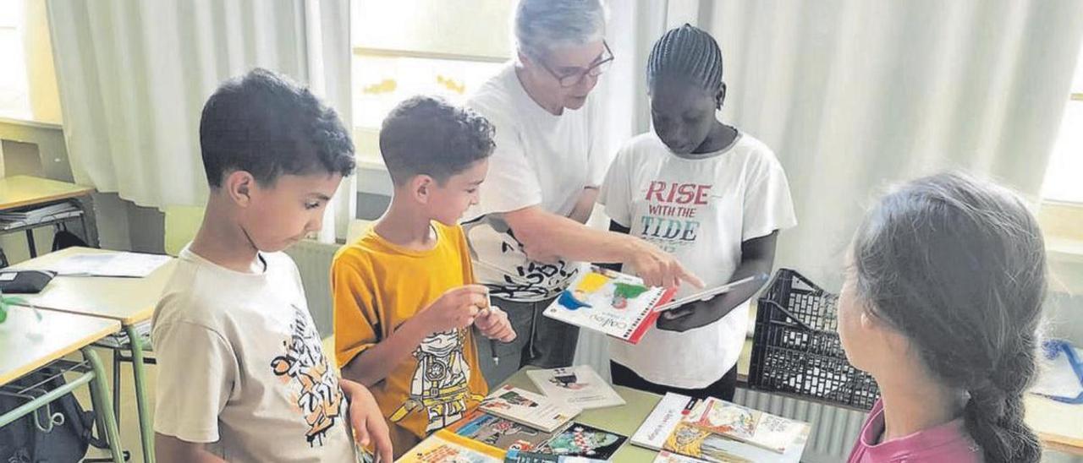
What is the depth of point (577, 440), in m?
1.318
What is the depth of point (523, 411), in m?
1.414
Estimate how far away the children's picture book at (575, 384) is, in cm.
152.6
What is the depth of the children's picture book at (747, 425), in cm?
137.7
